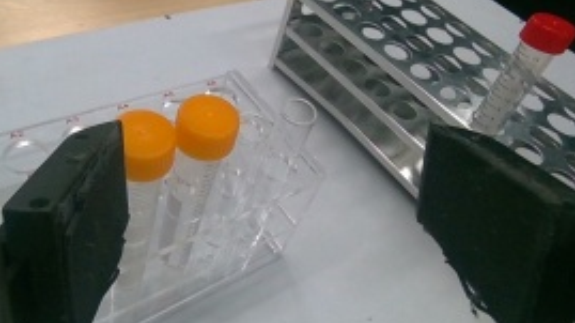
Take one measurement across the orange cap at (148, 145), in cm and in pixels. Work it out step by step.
True span ≈ 2.2 cm
Edge pixels: (145, 111), (153, 181)
Span in pixels = sqrt((153 - 145)^2 + (181 - 111)^2) = 70 px
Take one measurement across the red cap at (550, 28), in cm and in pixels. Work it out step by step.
True span ≈ 1.8 cm
Edge pixels: (540, 50), (557, 16)
Span in pixels = sqrt((557 - 540)^2 + (50 - 16)^2) = 38 px
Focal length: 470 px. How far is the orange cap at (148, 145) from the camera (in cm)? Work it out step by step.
Distance from the camera = focal length * true span / span in pixels = 470 * 2.2 / 70 = 14.8 cm
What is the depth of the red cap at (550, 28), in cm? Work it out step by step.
Distance from the camera = focal length * true span / span in pixels = 470 * 1.8 / 38 = 22.3 cm
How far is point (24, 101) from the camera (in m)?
0.305
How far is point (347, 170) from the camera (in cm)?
31.9
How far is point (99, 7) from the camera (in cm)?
42.9
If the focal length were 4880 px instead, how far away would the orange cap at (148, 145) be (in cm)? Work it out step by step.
Distance from the camera = focal length * true span / span in pixels = 4880 * 2.2 / 70 = 153.4 cm
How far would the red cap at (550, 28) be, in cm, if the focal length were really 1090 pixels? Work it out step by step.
Distance from the camera = focal length * true span / span in pixels = 1090 * 1.8 / 38 = 51.6 cm
